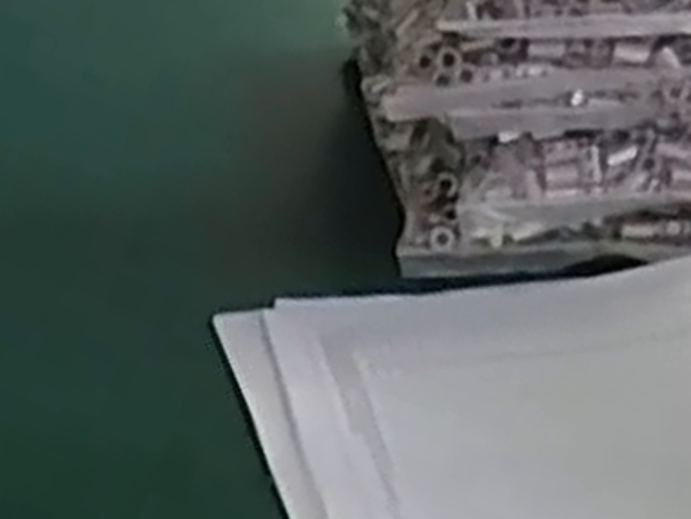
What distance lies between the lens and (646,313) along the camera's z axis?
59.5 centimetres

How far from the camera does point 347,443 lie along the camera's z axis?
0.522 metres

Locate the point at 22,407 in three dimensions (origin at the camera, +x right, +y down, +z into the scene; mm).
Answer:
(-170, 78, 749)

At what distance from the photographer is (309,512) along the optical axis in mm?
489

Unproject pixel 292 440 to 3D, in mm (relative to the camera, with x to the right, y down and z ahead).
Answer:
(-19, 64, 518)

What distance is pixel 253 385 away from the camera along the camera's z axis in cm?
53.9

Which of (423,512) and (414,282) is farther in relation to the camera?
(414,282)

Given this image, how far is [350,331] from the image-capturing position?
1.914ft

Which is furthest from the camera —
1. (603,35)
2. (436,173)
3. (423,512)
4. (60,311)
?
(60,311)

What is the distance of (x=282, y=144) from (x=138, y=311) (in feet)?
0.385

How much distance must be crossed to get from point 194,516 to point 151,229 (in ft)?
0.499

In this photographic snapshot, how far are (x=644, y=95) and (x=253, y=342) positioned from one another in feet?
0.612

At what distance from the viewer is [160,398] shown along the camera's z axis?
0.758m

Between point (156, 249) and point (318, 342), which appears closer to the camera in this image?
point (318, 342)

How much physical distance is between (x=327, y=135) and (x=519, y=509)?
30.6cm

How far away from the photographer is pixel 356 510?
49.4cm

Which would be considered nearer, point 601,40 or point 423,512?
point 423,512

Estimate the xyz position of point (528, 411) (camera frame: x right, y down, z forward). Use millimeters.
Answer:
(68, 57, 555)

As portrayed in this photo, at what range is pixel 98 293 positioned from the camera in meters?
0.761

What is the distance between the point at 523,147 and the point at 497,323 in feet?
0.239

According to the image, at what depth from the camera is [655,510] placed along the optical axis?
522 millimetres

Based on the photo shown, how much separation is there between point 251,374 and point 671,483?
155mm

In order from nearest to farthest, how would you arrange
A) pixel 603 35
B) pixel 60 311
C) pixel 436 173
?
pixel 603 35 < pixel 436 173 < pixel 60 311
